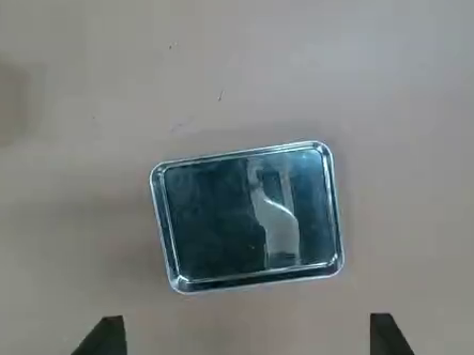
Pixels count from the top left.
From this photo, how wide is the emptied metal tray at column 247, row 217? Somewhere near 0.264 meters.
